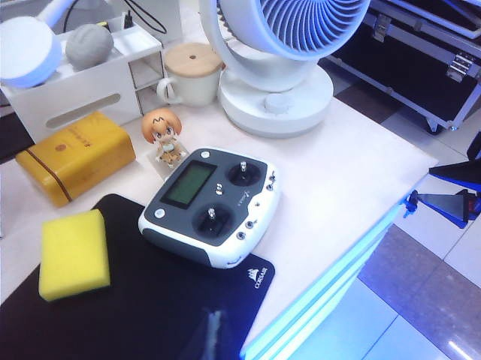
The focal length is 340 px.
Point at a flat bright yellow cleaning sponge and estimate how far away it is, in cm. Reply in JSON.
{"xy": [72, 254], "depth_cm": 40.8}
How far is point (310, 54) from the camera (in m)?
0.482
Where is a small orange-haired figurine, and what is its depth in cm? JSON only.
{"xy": [164, 134], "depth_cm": 48.9}
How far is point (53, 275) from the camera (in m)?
0.391
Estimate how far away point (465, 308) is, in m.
1.199
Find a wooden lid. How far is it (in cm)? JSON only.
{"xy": [192, 75], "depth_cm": 58.0}
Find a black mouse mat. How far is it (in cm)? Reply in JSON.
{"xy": [136, 316], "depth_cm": 39.6}
